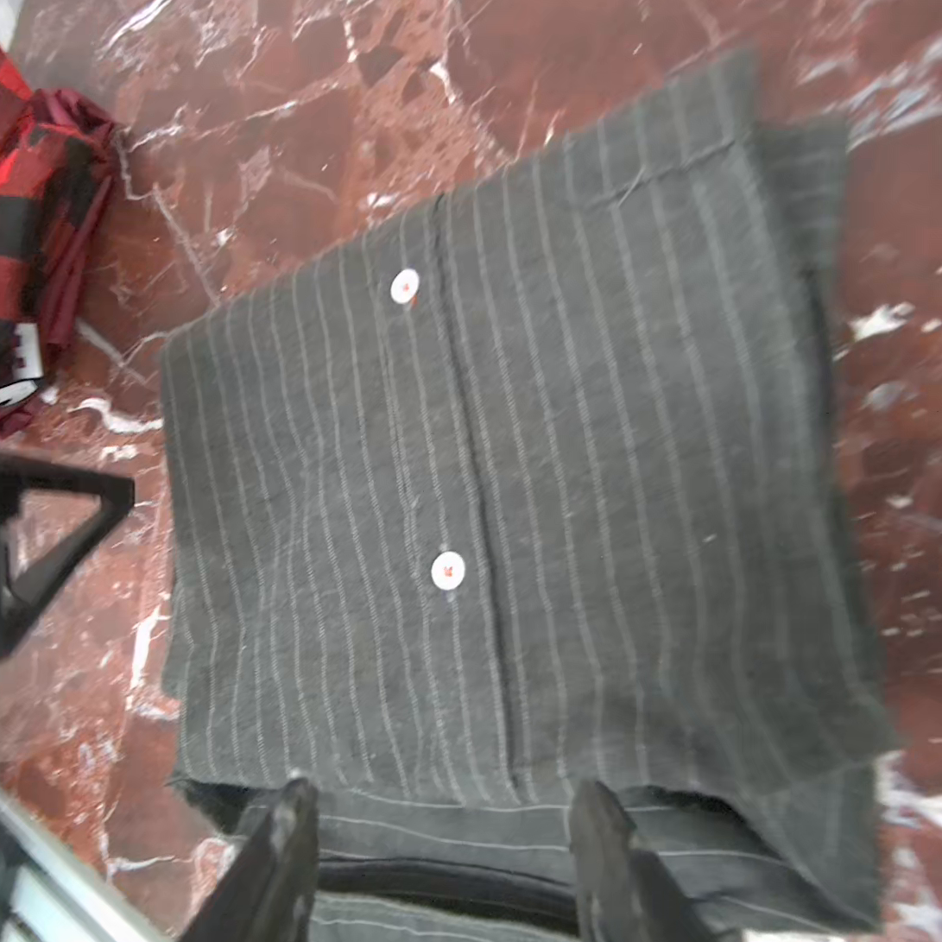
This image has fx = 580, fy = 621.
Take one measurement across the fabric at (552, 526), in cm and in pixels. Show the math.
Physical span ≈ 25.4 cm
Edge pixels: (177, 557), (838, 504)
Apparent span = sqrt((838 - 177)^2 + (557 - 504)^2) = 663 px
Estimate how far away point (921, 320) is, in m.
0.184
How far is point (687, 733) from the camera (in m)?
0.158
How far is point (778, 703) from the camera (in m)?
0.152
